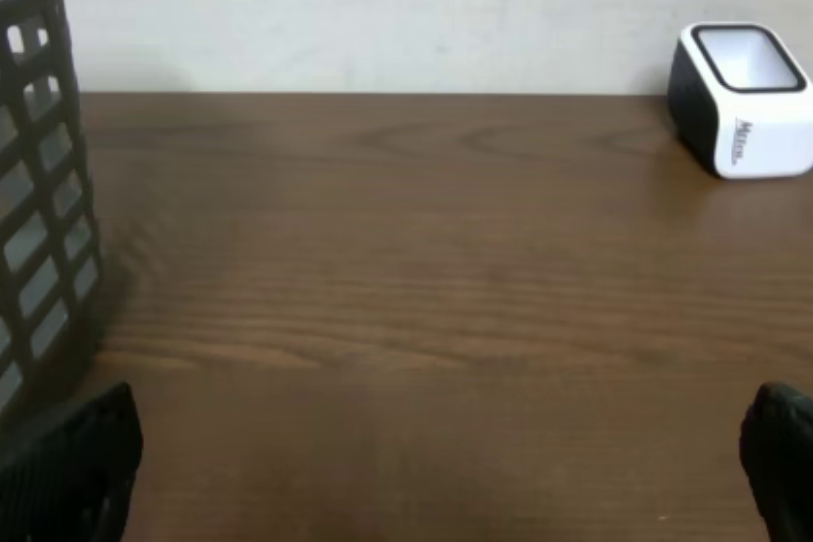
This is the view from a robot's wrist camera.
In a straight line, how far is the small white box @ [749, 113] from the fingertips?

436 mm

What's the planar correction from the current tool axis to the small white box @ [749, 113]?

224 mm to the right, 77 mm down

